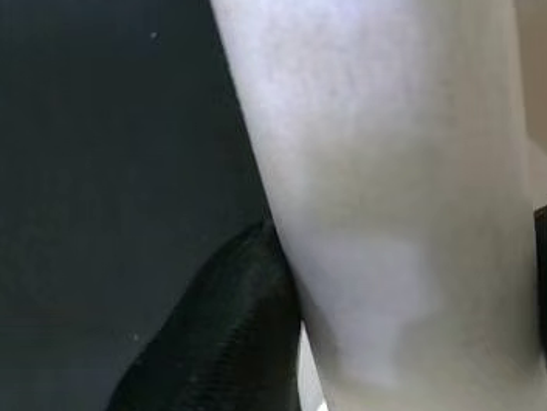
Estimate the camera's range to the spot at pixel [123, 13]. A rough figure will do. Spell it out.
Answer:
fourteen centimetres
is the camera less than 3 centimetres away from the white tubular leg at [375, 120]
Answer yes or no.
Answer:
no
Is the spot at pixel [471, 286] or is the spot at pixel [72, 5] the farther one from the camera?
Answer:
the spot at pixel [72, 5]
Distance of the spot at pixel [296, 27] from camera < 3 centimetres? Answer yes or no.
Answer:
no
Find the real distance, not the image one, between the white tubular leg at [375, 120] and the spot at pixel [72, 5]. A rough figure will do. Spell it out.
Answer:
nine centimetres
